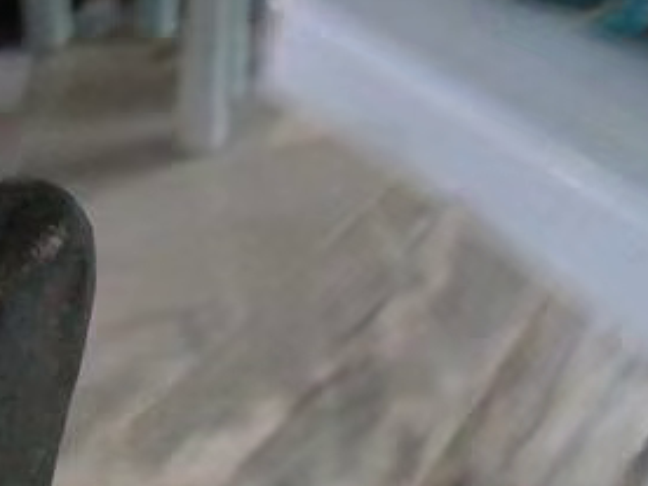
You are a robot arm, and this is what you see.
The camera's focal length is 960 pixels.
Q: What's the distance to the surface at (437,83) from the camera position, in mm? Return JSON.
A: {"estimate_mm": 335}
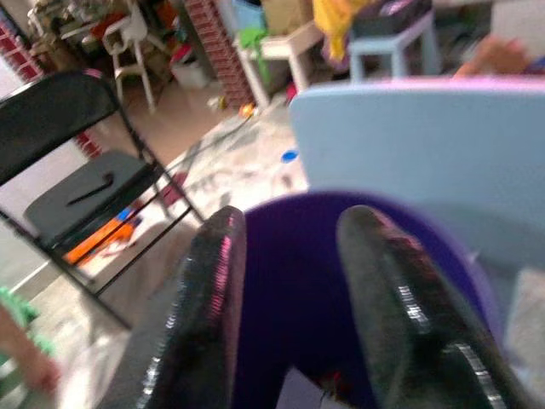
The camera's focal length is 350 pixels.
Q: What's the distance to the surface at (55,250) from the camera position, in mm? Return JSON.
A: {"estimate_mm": 911}
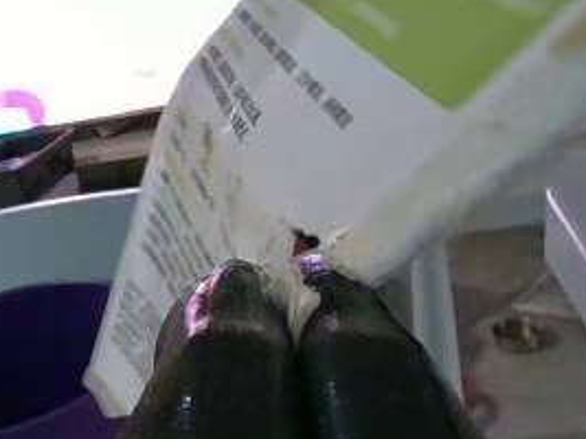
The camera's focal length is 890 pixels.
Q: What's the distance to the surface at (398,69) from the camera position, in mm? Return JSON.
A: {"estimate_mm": 112}
